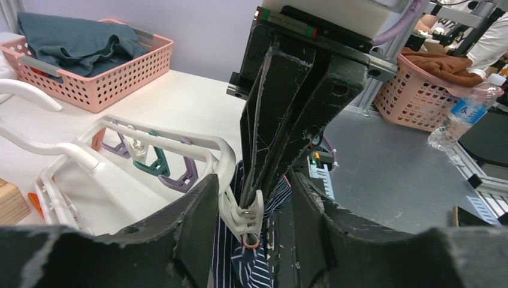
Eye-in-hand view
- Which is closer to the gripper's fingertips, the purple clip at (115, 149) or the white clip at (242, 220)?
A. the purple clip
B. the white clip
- B
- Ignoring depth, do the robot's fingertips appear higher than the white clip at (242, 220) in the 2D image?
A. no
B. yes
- B
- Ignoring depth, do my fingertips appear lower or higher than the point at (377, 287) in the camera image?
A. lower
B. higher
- B
